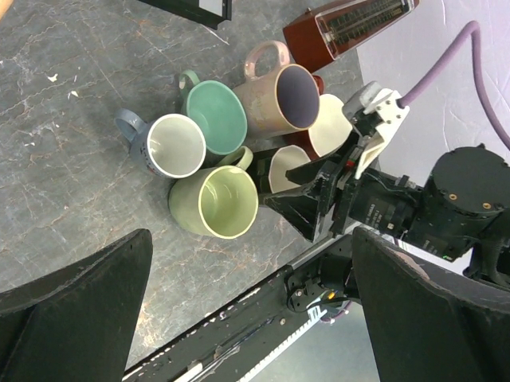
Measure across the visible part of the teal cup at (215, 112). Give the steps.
Actual size ≈ 11.5 cm
Edge pixels: (185, 71), (239, 146)
Size in pixels = √((239 − 185)² + (146 − 71)²) = 92 px
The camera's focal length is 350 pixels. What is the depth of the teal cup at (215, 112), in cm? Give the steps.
Distance from the camera = focal length × actual size ÷ size in pixels = 350 × 11.5 ÷ 92 = 43.8 cm
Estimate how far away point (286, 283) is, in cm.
58.9
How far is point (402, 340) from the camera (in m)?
0.10
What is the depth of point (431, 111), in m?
0.71
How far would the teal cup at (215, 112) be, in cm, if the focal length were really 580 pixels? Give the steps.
Distance from the camera = focal length × actual size ÷ size in pixels = 580 × 11.5 ÷ 92 = 72.5 cm
